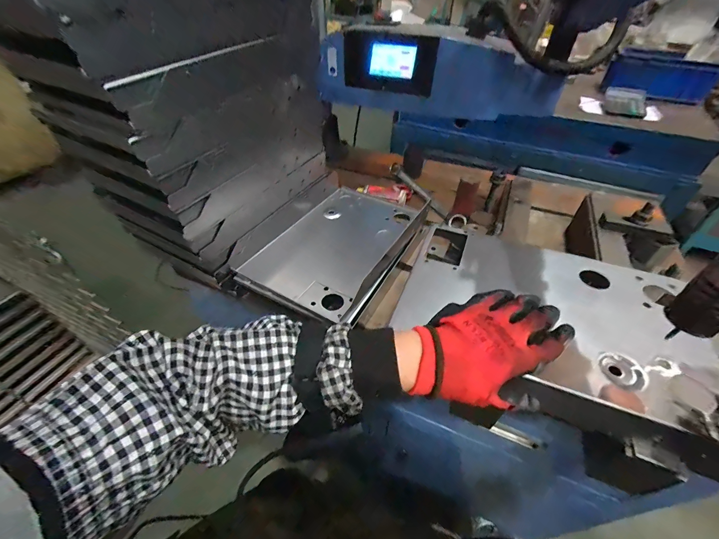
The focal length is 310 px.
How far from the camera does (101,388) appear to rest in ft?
0.66

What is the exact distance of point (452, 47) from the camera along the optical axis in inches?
23.39

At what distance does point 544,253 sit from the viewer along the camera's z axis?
15.95 inches

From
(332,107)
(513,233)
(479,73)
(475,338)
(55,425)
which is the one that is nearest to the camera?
(55,425)

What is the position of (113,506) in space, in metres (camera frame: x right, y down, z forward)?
(-0.147, 0.141, 0.186)

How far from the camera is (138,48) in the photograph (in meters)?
0.31

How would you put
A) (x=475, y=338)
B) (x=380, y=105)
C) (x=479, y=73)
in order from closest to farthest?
(x=475, y=338)
(x=479, y=73)
(x=380, y=105)

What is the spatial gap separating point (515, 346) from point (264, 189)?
1.372ft

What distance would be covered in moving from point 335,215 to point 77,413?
47.4 cm

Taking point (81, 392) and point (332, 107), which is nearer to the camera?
point (81, 392)

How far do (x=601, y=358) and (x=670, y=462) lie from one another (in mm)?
98

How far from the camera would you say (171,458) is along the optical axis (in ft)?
0.71

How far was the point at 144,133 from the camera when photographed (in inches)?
12.18

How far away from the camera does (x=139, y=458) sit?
19.2 cm

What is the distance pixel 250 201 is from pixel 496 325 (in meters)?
0.39

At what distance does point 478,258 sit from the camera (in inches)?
15.69

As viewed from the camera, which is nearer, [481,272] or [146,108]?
[146,108]

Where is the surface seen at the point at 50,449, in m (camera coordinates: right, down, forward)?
(-0.170, 0.099, 0.172)

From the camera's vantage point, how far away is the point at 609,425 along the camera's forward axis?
11.21 inches

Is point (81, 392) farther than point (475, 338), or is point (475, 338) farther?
point (475, 338)

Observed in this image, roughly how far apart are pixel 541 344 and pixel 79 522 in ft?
1.12

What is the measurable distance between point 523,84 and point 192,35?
1.890ft

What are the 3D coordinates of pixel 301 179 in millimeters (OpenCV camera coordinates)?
(-106, -164, 565)
